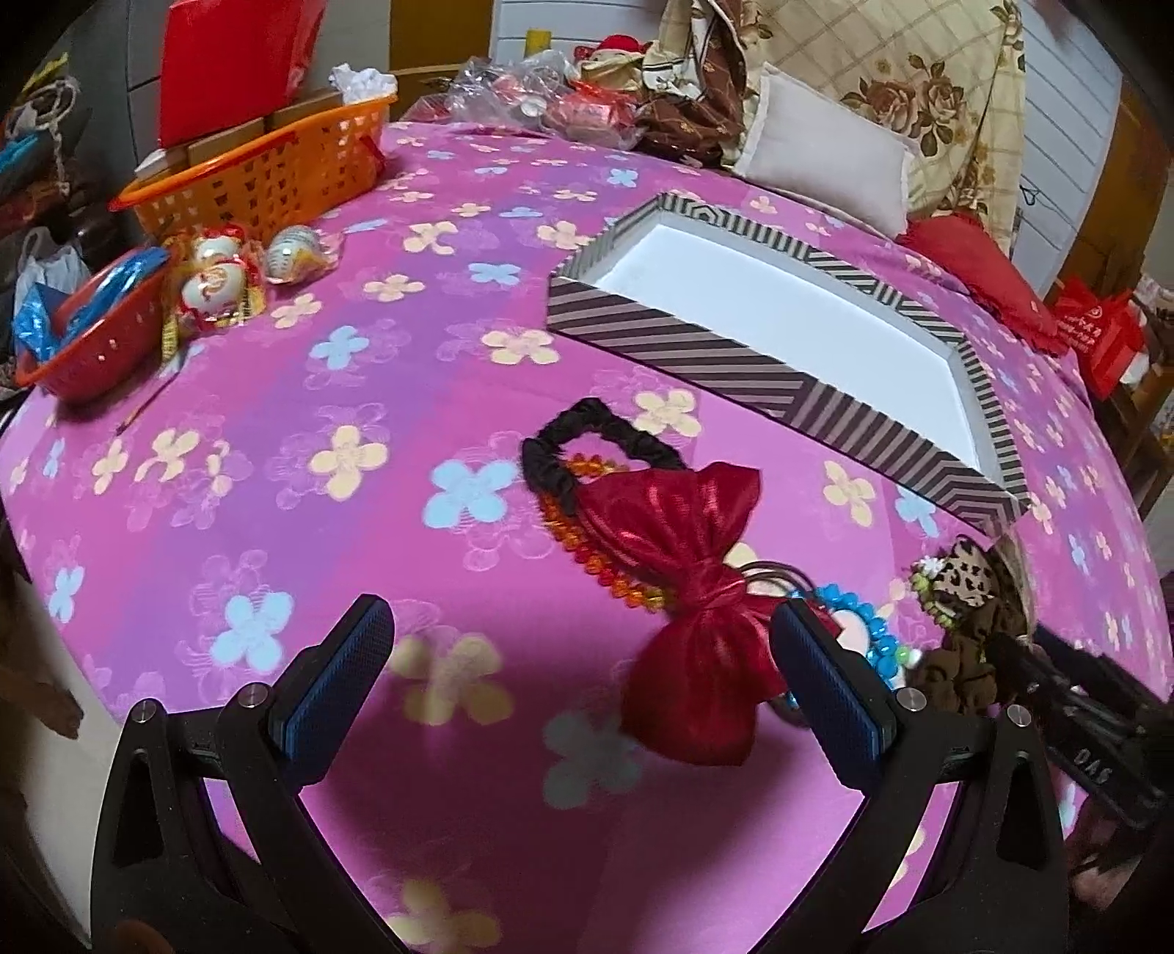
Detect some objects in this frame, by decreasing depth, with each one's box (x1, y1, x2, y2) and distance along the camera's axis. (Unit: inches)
1. white pillow: [732, 67, 913, 238]; 26.1 in
2. red plastic bag: [543, 80, 642, 150]; 26.0 in
3. striped box: [547, 193, 1029, 538]; 11.9 in
4. black scrunchie: [520, 397, 687, 517]; 7.0 in
5. red bow: [577, 462, 787, 765]; 5.1 in

